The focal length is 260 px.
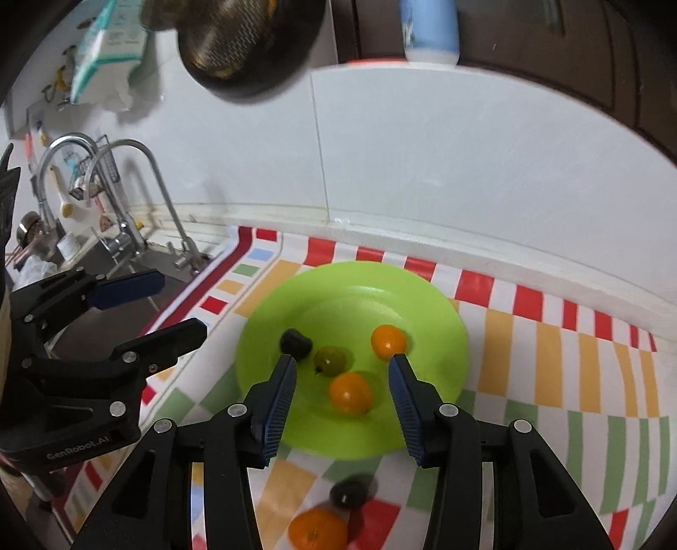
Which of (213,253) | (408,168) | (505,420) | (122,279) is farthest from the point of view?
(213,253)

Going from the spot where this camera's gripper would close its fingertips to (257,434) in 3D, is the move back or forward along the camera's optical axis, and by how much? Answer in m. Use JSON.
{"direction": "back", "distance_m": 0.061}

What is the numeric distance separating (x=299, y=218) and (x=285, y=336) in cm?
19.2

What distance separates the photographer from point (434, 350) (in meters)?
0.225

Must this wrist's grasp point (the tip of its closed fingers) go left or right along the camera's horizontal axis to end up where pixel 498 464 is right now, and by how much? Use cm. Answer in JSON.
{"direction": "right", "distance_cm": 4.9}

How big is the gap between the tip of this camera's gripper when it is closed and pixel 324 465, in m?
0.109

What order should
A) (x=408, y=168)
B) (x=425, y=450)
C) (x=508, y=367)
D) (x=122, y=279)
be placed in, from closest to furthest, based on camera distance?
(x=425, y=450) → (x=122, y=279) → (x=508, y=367) → (x=408, y=168)

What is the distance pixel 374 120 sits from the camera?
22.9cm

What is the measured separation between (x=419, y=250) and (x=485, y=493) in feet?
0.882

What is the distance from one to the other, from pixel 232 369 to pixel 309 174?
0.249 meters

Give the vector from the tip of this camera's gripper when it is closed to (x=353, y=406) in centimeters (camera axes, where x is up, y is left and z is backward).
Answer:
(-5.0, -0.7, -5.4)

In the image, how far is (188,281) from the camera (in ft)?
1.247

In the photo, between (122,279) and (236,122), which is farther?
(236,122)

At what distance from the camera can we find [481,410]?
7.36 inches

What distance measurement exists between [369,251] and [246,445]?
0.287m

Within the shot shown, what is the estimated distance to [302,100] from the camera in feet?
0.777

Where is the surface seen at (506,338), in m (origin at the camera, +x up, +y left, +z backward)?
(-0.050, -0.174, -0.235)

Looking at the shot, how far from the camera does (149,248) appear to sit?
48.8 cm

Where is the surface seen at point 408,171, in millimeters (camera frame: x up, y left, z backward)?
(131, -72, -257)

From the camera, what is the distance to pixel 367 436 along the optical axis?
6.84 inches

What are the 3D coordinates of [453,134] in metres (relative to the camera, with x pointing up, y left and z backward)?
(0.156, -0.110, -0.207)

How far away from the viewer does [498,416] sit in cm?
17.9

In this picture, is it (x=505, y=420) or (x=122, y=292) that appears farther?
(x=505, y=420)

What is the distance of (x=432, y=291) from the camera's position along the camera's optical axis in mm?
266

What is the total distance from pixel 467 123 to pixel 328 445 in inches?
12.13

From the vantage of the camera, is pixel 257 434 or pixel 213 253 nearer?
pixel 257 434

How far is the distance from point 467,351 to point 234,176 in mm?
393
